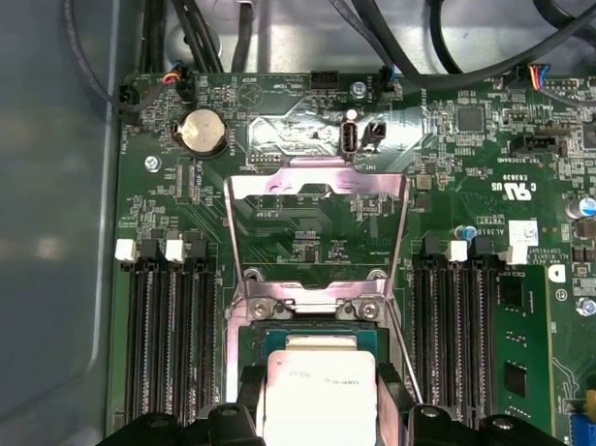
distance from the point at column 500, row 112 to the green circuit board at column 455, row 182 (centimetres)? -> Best guess: 4 centimetres.
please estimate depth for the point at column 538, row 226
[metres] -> Estimated at 0.17 metres.
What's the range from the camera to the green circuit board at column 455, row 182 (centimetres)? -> Maybe 17 centimetres.
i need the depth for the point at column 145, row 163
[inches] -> It's 7 inches away.
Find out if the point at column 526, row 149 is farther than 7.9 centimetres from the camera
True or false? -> True.
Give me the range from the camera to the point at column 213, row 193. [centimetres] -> 18 centimetres or so.
